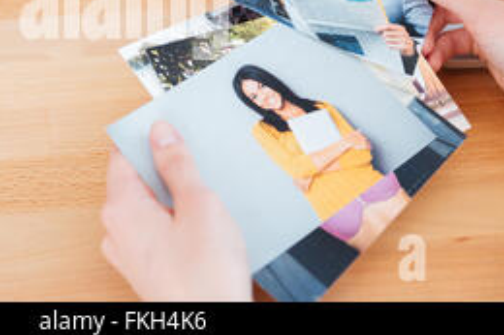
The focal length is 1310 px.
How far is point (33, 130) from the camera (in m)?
0.756
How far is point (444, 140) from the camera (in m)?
0.728
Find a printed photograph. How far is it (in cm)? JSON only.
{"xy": [295, 153], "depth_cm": 71.7}
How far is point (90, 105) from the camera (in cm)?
76.5
